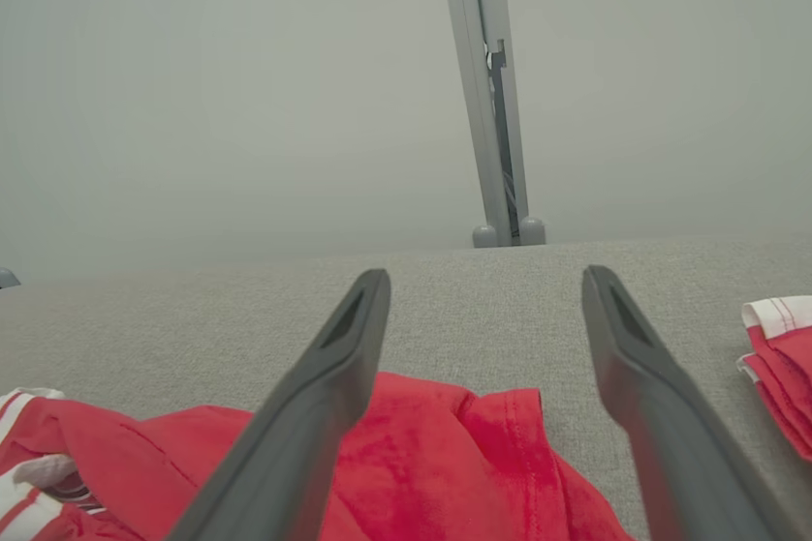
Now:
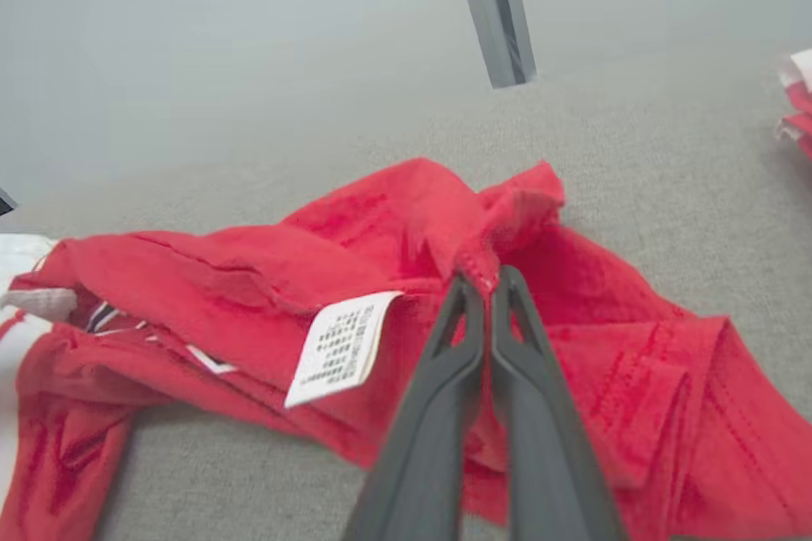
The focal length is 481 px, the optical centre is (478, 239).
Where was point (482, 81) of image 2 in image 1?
[476, 216]
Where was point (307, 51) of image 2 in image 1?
[319, 170]
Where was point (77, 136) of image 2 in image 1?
[76, 213]
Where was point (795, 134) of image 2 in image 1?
[752, 375]
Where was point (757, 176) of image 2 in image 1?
[720, 403]
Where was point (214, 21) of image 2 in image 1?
[237, 133]
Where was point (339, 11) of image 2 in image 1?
[355, 141]
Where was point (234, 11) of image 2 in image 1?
[258, 127]
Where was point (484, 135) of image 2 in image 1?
[479, 306]
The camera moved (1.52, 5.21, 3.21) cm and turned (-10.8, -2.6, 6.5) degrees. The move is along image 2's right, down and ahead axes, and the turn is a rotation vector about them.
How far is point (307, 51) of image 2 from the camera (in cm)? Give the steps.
Match in image 1: (319, 170)
Lens distortion: small
Without the rotation = (319, 170) rotated by (10.8, 2.6, -6.5) degrees = (325, 94)
Shift in y = 94 - 51 = 43 px
Pixels from centre = 94 - 239 = -145 px
Depth = (focal length * move down - pixels from centre * move ahead) / shift = (481 * 5.21 - (-145) * 3.21) / 43 = (2506.01 - (-465.45)) / 43 = 2971.46 / 43 = 69.1 cm
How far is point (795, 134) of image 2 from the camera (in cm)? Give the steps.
Match in image 1: (752, 375)
Lens distortion: small
Without the rotation = (752, 375) rotated by (10.8, 2.6, -6.5) degrees = (782, 251)
Shift in y = 251 - 134 = 117 px
Pixels from centre = 251 - 239 = 12 px
Depth = (focal length * move down - pixels from centre * move ahead) / shift = (481 * 5.21 - 12 * 3.21) / 117 = (2506.01 - 38.52) / 117 = 2467.49 / 117 = 21.1 cm
